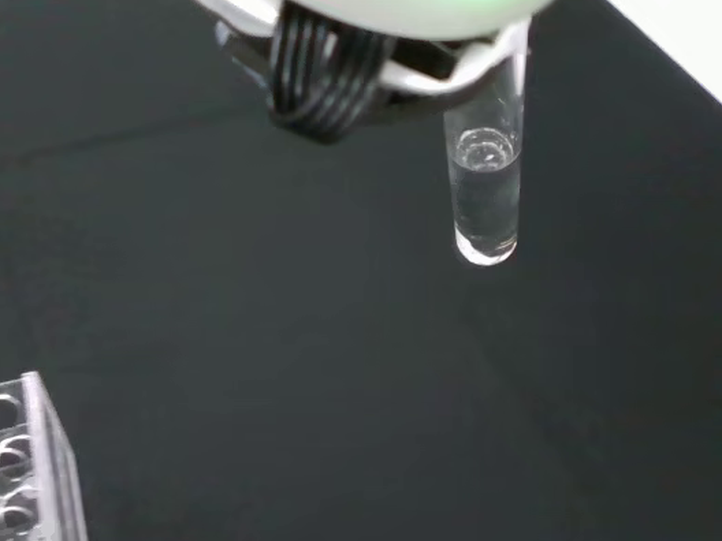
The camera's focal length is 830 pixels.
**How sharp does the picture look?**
Slightly soft and blurry

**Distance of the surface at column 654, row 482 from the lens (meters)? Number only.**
0.421

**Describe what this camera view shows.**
The view looks down on a dark, mostly bare surface. A clear tube partly filled with clear liquid is near the top, beside a white and black gripper. Part of a clear rack with round holes shows at the lower left.

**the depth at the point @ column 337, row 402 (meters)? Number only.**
0.432

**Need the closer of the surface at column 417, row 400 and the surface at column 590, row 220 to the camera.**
surface at column 417, row 400

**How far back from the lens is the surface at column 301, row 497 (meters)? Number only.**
0.398

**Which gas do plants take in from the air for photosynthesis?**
Carbon dioxide

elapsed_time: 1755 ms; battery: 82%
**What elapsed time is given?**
1755 ms

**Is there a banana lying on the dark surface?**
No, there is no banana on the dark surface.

